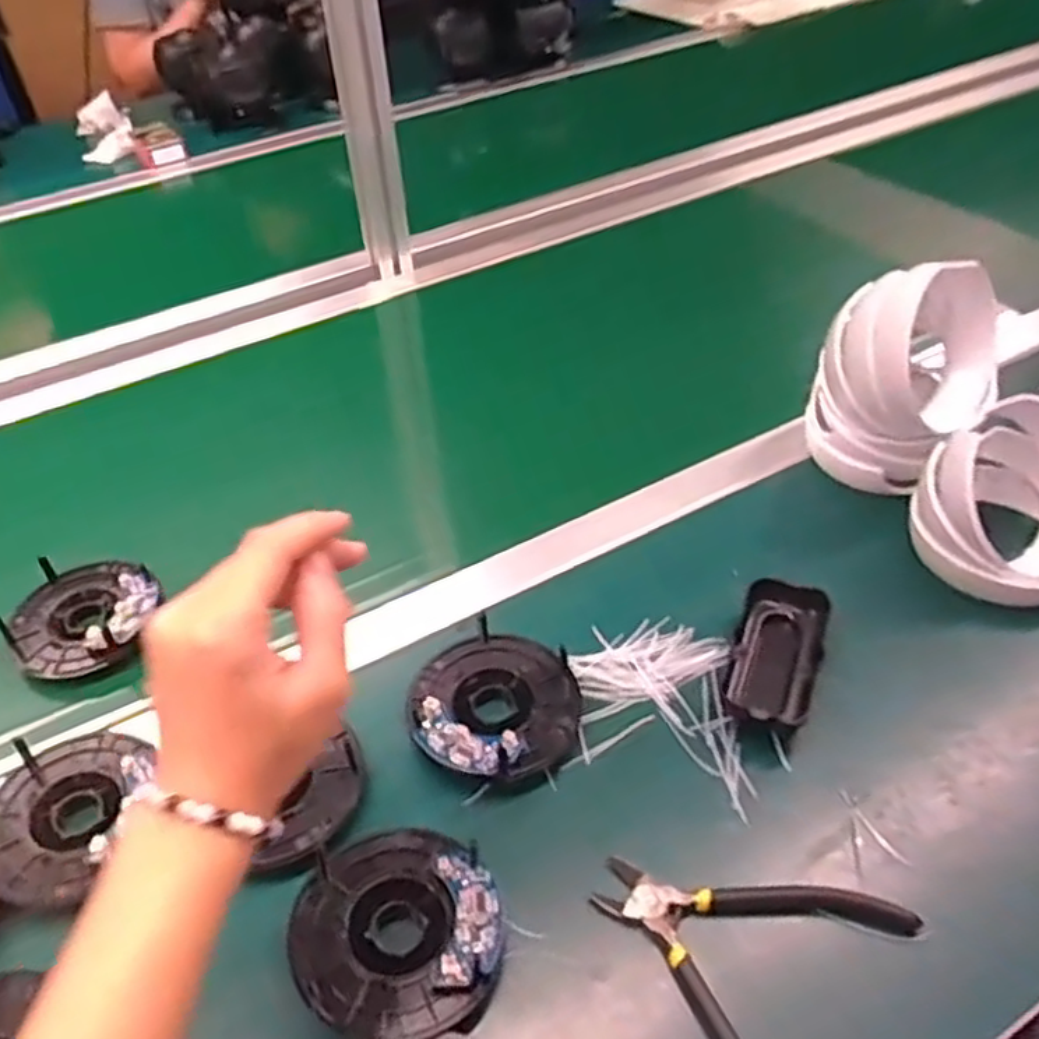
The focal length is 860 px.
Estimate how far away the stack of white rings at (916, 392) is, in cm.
63.1
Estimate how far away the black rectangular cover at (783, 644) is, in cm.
52.7
